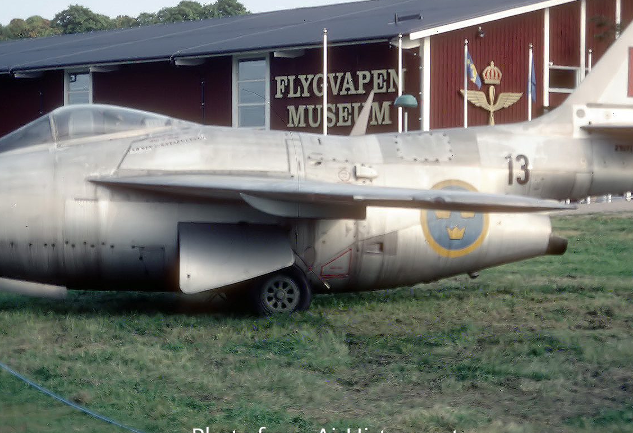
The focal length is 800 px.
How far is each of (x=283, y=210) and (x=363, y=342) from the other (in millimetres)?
1990

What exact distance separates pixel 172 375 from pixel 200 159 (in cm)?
367

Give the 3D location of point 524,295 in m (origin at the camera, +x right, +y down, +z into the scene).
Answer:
(3.10, 1.18, 11.89)

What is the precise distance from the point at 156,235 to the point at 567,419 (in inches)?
228

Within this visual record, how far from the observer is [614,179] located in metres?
11.8

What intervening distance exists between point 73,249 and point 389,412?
17.1 feet

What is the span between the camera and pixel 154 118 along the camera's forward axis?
10872 millimetres

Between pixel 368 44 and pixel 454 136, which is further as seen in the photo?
pixel 368 44

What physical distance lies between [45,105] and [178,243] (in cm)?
2360

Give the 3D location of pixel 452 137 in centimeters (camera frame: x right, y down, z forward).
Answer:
(199, -116, 1160)

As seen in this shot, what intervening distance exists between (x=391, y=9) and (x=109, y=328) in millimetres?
22422

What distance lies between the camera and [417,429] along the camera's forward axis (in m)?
6.03

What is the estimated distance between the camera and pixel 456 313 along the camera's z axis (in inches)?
428

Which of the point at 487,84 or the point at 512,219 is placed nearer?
the point at 512,219

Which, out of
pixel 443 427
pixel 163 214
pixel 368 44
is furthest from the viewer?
pixel 368 44

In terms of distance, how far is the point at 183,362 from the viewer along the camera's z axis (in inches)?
318

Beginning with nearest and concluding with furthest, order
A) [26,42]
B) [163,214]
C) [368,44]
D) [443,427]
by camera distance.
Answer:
[443,427] < [163,214] < [368,44] < [26,42]

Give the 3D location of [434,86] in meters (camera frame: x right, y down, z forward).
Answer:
(3.61, -3.99, 24.28)

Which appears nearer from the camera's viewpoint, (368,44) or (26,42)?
(368,44)

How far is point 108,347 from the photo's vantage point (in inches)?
344

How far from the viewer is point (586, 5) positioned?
26.7m

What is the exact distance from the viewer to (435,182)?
1115 cm

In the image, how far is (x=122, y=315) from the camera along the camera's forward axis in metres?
10.7
